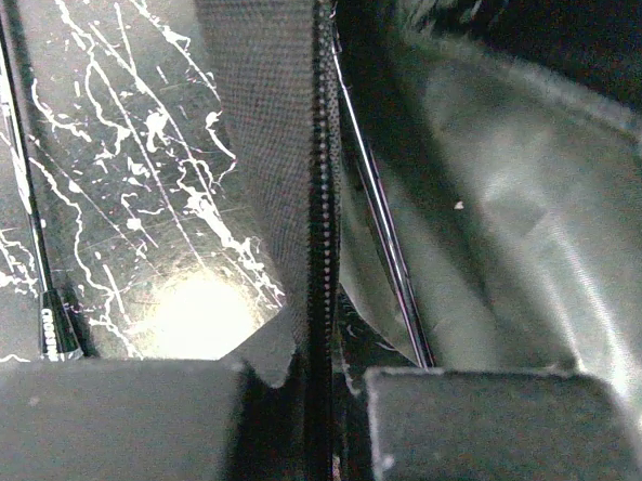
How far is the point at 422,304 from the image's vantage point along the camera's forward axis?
250 mm

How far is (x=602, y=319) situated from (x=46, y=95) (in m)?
0.327

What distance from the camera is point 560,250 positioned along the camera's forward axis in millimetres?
231

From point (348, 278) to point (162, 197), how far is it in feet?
0.371

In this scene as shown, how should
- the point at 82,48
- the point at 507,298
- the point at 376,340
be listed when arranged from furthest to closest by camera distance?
the point at 507,298
the point at 82,48
the point at 376,340

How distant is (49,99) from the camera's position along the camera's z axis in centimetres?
22.1

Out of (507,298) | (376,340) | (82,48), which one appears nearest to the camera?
(376,340)

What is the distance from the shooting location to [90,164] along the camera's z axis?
22.7 cm

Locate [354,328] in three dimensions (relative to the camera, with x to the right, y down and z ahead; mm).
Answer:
(8, 21, 99)

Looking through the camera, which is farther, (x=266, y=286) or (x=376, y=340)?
(x=266, y=286)

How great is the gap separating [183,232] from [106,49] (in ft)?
0.340

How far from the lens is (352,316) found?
4.24 inches

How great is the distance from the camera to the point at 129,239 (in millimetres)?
234

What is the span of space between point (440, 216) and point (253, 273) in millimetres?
112

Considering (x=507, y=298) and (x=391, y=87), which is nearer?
(x=391, y=87)

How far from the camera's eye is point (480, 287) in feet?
0.820

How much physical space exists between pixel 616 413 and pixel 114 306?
249mm

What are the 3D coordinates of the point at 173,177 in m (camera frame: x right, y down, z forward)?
(-0.081, -0.035, 0.232)

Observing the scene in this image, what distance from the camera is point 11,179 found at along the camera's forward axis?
224mm

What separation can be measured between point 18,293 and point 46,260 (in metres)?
0.024

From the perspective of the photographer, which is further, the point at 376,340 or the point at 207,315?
the point at 207,315

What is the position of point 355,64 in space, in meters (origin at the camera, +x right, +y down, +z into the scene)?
(0.018, -0.094, 0.224)

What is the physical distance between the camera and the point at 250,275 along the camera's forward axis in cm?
24.2
